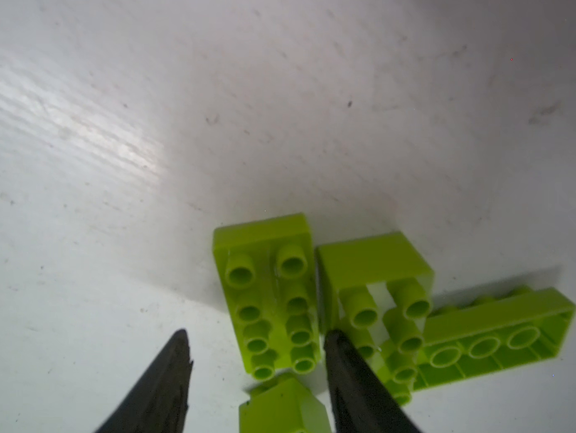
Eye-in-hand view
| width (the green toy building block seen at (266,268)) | 3.0 cm |
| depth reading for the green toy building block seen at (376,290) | 8.7 cm |
